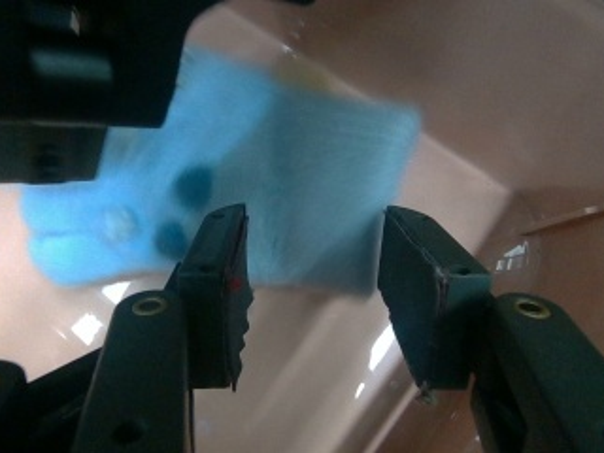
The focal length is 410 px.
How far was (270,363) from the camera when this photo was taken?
0.15 metres

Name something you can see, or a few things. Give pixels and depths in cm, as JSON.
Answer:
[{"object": "blue shark-faced glove", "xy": [255, 178], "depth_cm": 13.8}]

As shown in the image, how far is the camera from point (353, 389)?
0.472 ft

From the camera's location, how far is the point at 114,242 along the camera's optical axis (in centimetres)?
13.6

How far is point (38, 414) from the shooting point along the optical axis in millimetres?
58

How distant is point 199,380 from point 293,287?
78mm

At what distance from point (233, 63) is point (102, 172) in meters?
0.07

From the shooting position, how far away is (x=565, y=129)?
4.62 inches

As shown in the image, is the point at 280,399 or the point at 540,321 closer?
the point at 540,321

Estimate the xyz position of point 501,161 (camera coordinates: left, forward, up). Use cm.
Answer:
(-6.9, 14.6, 2.3)

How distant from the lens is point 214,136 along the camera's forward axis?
139mm

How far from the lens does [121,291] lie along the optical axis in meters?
0.15

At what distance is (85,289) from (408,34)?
0.14m

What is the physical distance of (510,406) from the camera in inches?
2.64

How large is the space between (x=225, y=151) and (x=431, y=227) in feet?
0.25

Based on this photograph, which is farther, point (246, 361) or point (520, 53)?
point (246, 361)

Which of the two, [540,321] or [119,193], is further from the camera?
[119,193]

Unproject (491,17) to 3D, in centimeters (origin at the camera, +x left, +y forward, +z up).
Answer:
(-4.7, 10.5, 5.2)
